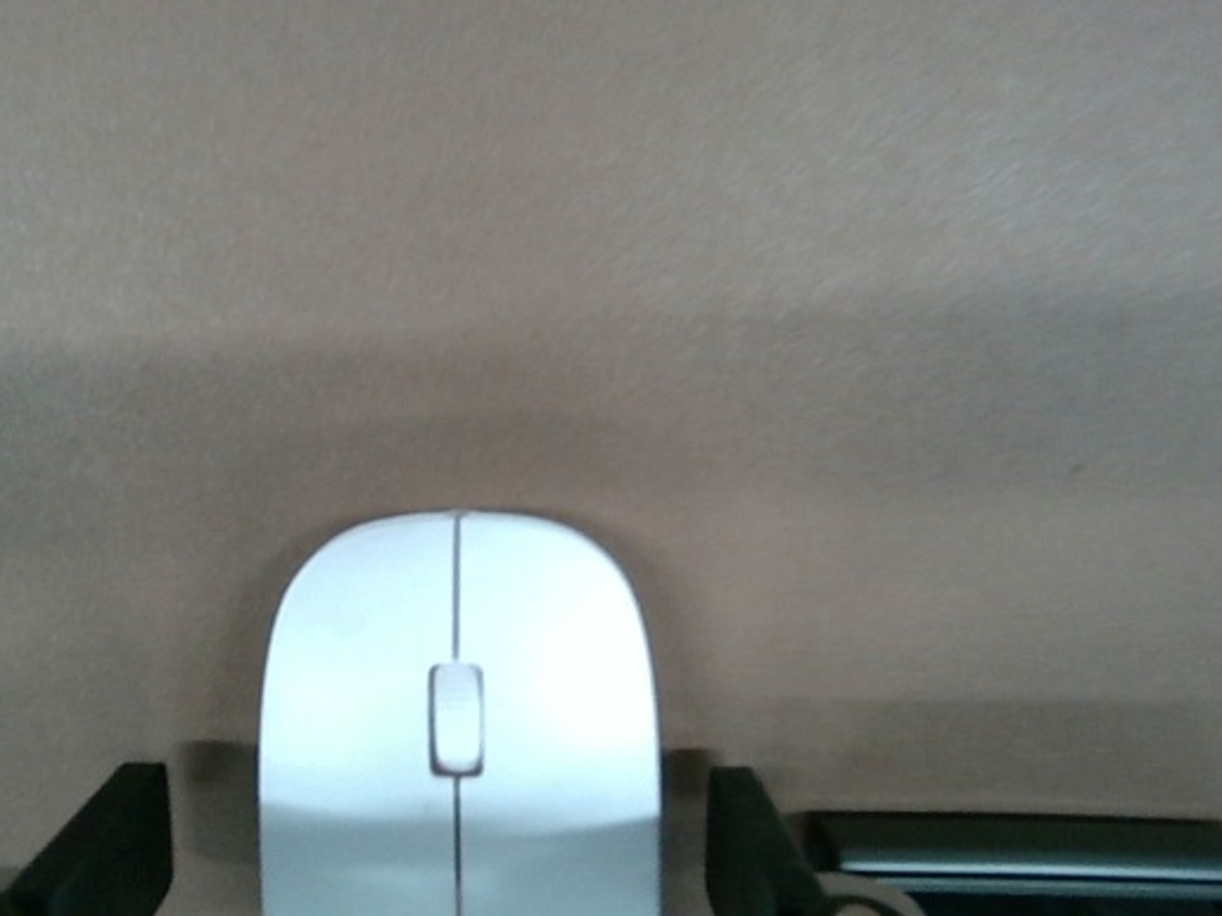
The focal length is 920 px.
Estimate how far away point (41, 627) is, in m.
0.145
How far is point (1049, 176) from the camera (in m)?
0.130
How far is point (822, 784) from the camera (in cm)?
14.6
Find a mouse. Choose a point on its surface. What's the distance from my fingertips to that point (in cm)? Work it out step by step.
Where the fingertips would meet: pixel (438, 820), depth ≈ 16.4 cm
Mouse: pixel (459, 800), depth ≈ 12.2 cm
Ahead = object depth − fingertip depth = 12.2 − 16.4 = -4.2 cm
Right of the fingertips ≈ 0.5 cm
Down from the fingertips ≈ -1.9 cm
Straight-line distance = √(ahead² + right² + down²) = √((-4.2)² + 0.5² + (-1.9)²) = 4.6 cm
